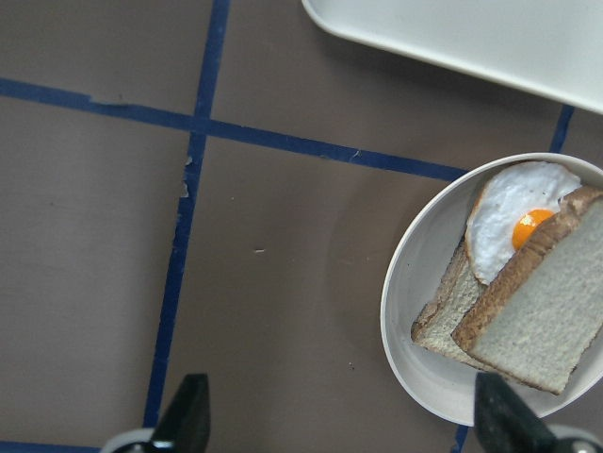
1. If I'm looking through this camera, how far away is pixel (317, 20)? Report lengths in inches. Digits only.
10.0
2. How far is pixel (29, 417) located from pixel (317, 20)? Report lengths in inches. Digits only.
12.6
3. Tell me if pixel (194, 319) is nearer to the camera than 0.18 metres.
no
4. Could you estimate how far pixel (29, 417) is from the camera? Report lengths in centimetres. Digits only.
29.6
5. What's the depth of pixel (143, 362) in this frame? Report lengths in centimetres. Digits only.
29.7
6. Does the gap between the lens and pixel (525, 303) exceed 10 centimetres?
yes
